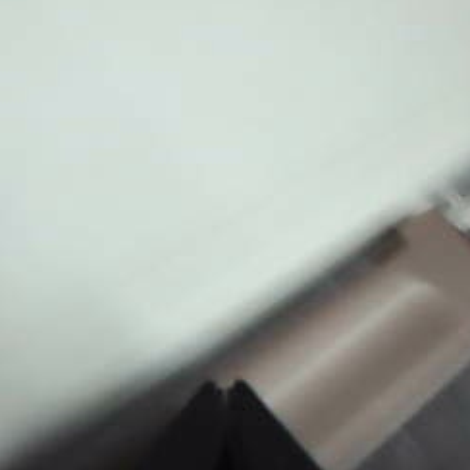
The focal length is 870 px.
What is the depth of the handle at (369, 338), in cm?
13.6
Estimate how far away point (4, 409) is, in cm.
11.0
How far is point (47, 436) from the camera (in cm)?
11.2
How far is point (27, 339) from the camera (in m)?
0.115
